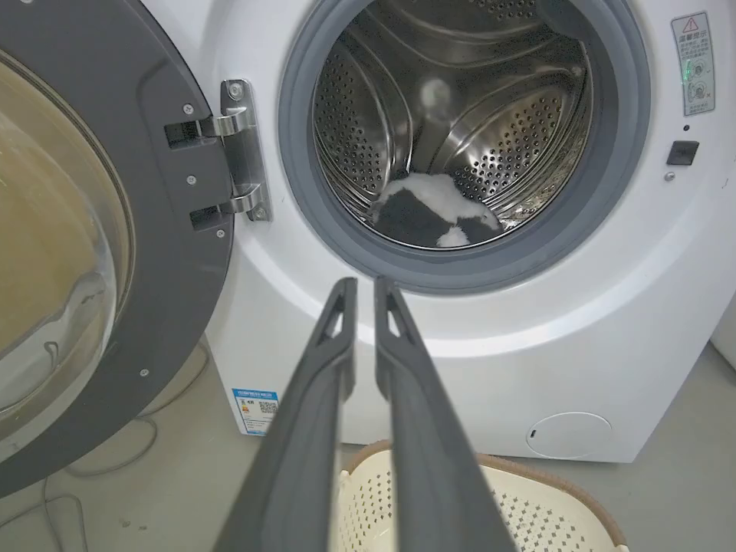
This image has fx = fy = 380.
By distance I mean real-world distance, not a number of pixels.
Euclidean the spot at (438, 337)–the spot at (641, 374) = 0.25 m.
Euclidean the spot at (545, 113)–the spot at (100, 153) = 0.69 m.
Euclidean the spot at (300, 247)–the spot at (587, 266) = 0.32 m.
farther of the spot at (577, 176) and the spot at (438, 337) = The spot at (438, 337).
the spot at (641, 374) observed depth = 0.45 m.
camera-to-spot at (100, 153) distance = 0.27 m.
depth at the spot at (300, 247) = 0.44 m.
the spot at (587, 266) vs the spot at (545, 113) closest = The spot at (587, 266).
